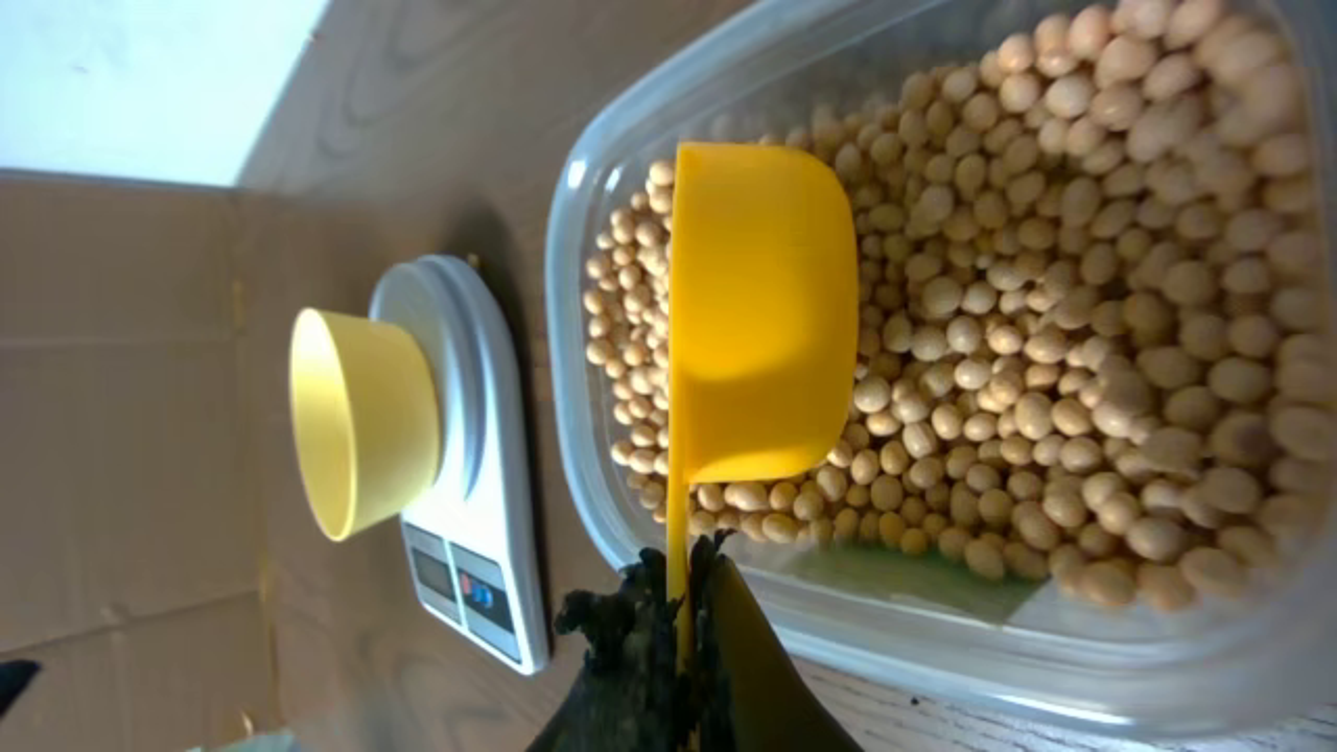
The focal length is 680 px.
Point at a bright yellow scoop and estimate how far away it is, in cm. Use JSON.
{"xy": [763, 270], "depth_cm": 11.1}
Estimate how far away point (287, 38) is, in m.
0.618
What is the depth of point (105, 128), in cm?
77.4
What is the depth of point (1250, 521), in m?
0.091
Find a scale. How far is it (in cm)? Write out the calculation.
Pixel: (466, 523)
Opposite edges: (432, 258), (487, 649)
Span in the image = sqrt((487 - 432)**2 + (649 - 258)**2) = 395 px
True span ~ 21.7 cm
Depth = focal length * true span / span in the image = 680 * 21.7 / 395 = 37.4 cm
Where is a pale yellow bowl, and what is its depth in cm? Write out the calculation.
Pixel: (360, 372)
Opposite edges: (365, 318), (365, 527)
Span in the image = 527 - 318 = 209 px
True span ~ 10.2 cm
Depth = focal length * true span / span in the image = 680 * 10.2 / 209 = 33.2 cm
